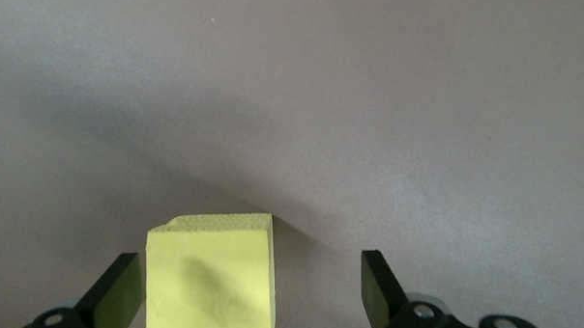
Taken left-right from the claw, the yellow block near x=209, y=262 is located 2.1cm left.
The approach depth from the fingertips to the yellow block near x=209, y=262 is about 1.1cm.
